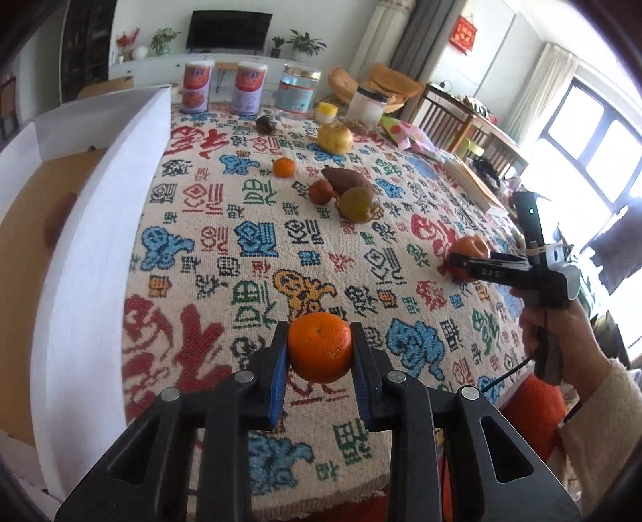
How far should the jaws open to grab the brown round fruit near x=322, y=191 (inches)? 1.3 inches.
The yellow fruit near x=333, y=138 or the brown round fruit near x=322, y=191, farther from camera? The yellow fruit.
